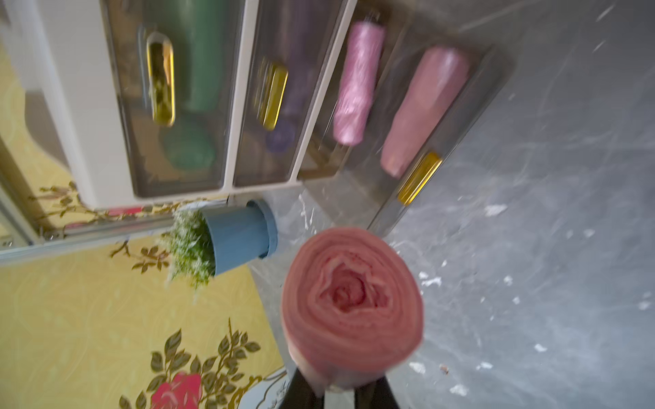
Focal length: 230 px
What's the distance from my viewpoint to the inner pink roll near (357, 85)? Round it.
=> 24cm.
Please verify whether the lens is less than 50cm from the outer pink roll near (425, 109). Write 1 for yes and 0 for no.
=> 1
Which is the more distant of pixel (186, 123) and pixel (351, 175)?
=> Pixel (351, 175).
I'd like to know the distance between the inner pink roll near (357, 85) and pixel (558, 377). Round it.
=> 30cm.
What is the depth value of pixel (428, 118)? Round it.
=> 19cm.
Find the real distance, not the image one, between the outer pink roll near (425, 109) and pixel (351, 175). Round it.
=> 15cm.
